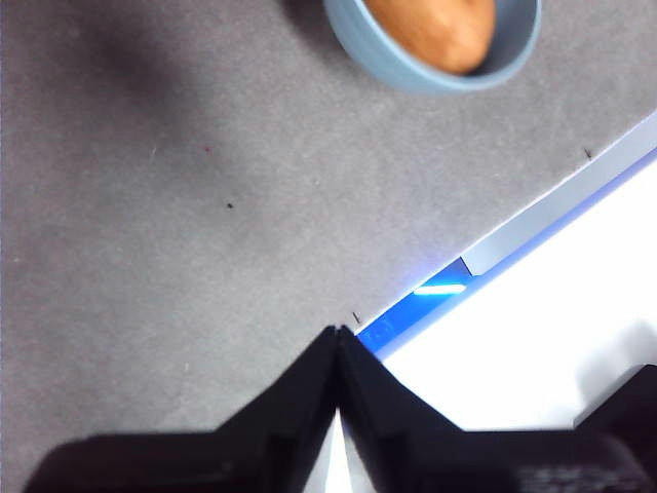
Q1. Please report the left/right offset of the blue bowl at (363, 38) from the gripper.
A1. 0.013m right.

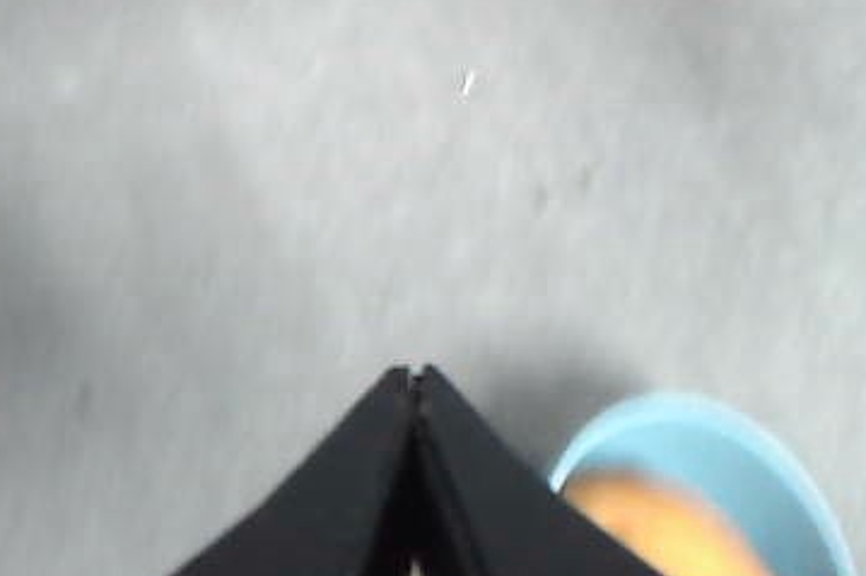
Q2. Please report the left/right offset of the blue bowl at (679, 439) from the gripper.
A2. 0.088m right.

